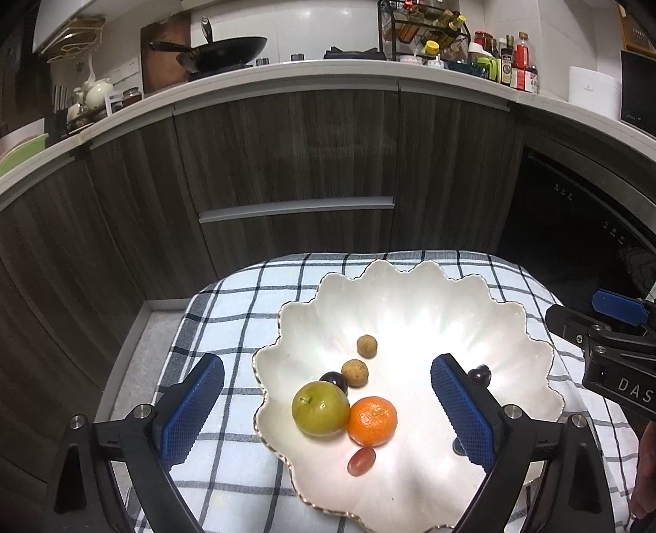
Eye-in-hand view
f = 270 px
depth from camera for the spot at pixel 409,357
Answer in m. 0.275 m.
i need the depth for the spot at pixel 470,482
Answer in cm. It's roughly 14.7 cm from the lens.
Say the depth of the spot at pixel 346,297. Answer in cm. The spot at pixel 346,297 sits about 29.7 cm away.
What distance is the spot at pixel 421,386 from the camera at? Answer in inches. About 9.6 in from the camera.
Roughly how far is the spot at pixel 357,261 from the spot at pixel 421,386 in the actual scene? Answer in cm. I'd say 22.3 cm.
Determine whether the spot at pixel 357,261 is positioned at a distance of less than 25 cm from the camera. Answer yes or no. No.
